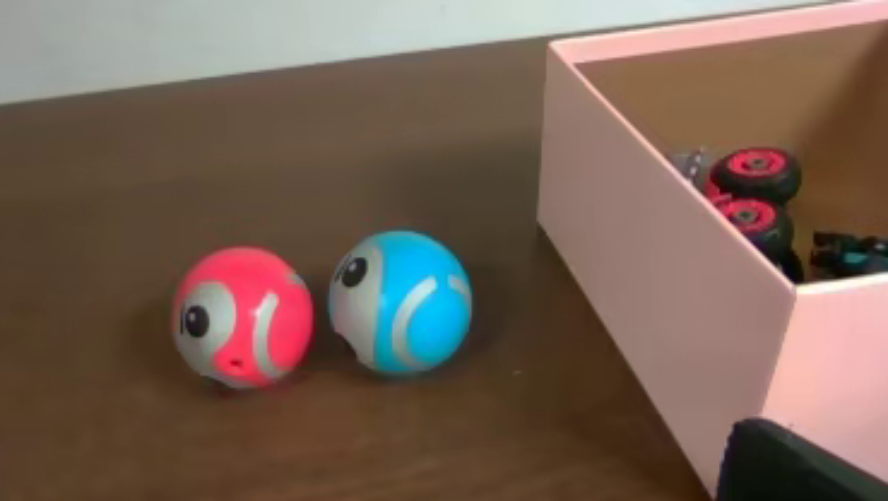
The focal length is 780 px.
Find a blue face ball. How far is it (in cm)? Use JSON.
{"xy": [398, 299], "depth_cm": 30.0}
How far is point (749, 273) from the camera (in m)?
0.23
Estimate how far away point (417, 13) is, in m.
0.61
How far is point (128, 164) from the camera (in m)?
0.51
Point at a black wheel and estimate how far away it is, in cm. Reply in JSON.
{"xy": [756, 174], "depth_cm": 32.6}
